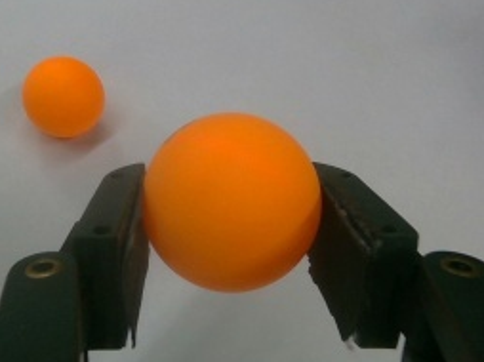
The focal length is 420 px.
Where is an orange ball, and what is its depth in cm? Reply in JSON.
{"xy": [233, 185], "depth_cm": 6.8}
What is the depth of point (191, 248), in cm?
7.1
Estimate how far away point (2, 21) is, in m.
0.25
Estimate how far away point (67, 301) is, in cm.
6.0
